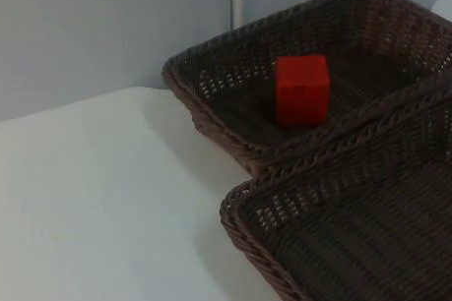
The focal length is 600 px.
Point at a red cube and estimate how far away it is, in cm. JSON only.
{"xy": [303, 89], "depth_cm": 58.6}
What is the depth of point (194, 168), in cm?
62.3
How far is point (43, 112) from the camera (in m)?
0.701
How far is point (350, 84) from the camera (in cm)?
66.9
